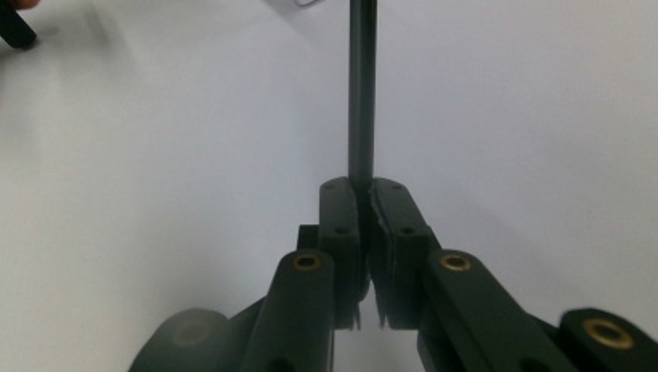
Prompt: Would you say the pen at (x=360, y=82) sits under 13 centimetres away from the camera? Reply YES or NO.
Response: YES

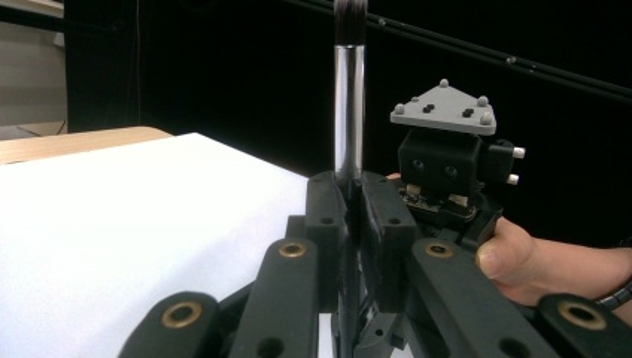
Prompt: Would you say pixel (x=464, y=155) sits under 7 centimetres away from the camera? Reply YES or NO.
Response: NO

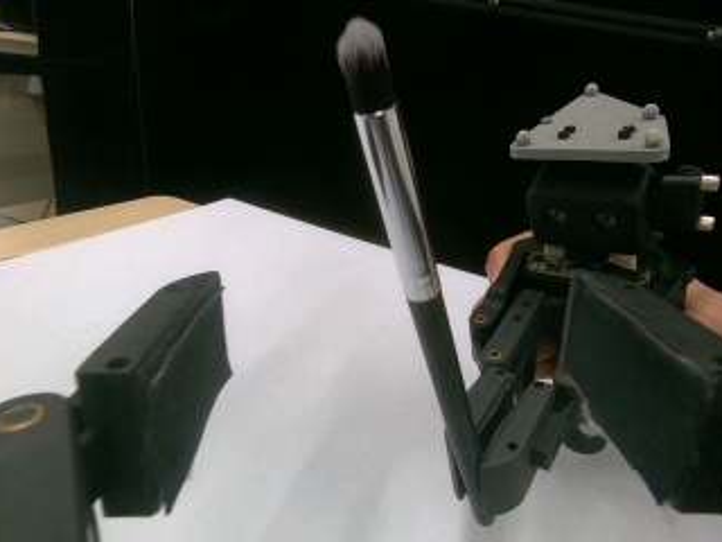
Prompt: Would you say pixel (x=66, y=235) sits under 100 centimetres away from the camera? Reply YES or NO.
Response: YES

